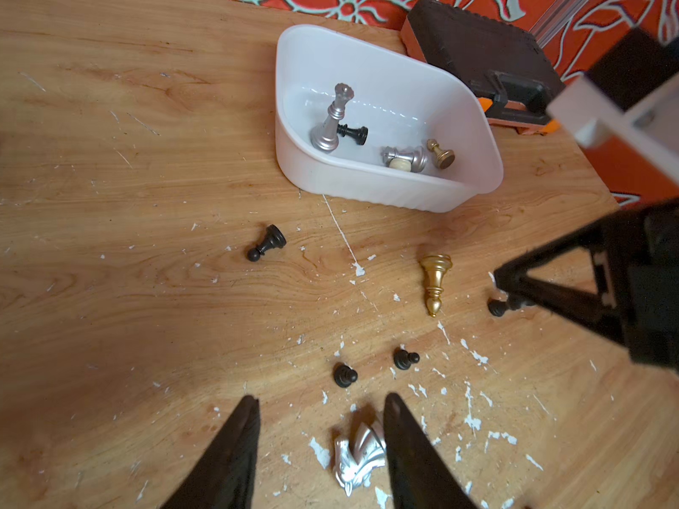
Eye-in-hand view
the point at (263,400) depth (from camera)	20.3 centimeters
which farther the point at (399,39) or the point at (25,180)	The point at (399,39)
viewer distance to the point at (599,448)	30.7 centimeters
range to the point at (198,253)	22.2 centimeters
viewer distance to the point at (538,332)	33.6 centimeters
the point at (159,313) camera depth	19.6 centimeters
